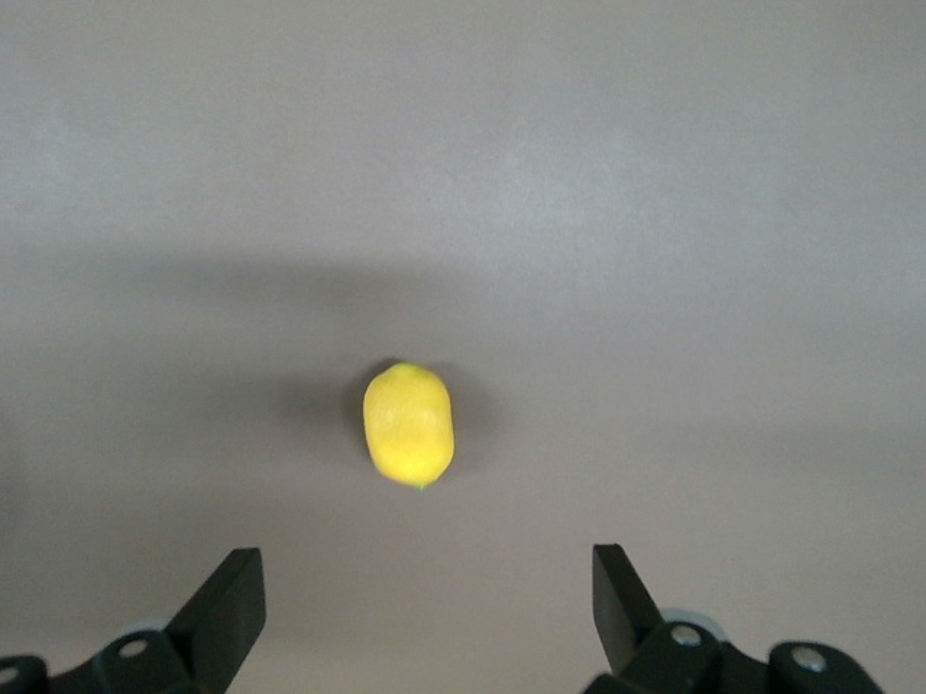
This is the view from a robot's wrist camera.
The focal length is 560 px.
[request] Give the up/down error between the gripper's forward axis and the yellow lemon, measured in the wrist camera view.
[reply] Estimate: 0.6 centimeters up.
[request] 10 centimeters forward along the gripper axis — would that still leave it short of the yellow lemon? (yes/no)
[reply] Yes.
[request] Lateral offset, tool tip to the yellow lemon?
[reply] Around 2.4 centimeters to the left.
